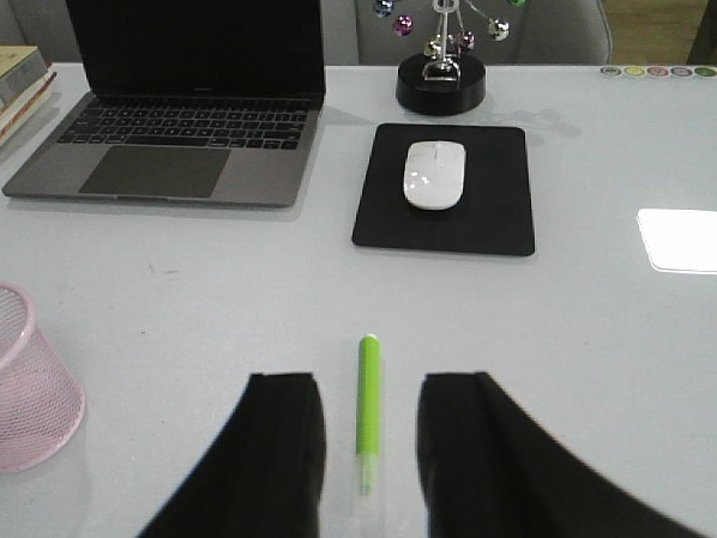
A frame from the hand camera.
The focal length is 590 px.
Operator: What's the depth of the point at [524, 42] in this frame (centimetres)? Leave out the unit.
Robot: 85.8
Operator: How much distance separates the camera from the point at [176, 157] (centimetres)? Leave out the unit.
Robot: 63.4
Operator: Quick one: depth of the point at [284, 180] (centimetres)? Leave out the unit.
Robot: 59.8
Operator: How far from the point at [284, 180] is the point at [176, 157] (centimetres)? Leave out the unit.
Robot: 12.9
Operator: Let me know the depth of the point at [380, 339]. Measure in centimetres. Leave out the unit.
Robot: 46.3
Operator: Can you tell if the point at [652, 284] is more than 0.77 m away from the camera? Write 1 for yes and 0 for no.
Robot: 0
